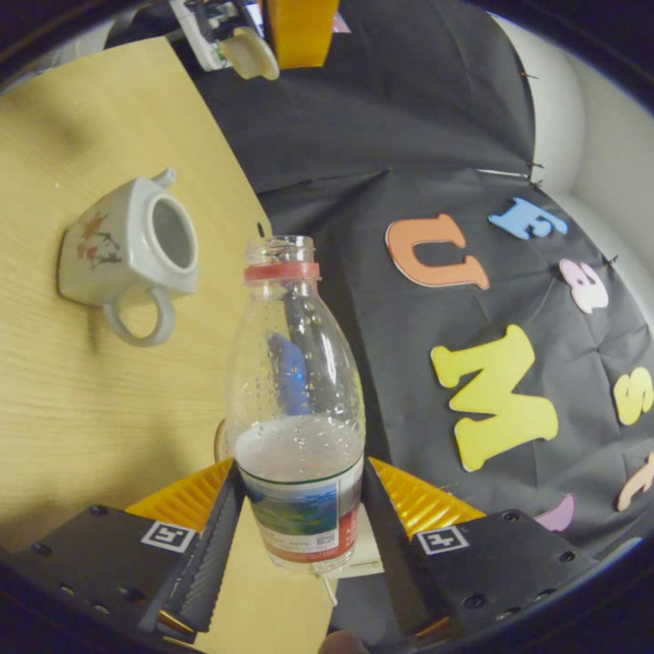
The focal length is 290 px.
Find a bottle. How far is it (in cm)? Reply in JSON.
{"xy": [295, 425], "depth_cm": 10.7}
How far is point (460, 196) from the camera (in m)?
0.971
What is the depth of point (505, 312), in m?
0.706
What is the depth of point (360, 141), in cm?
91.4
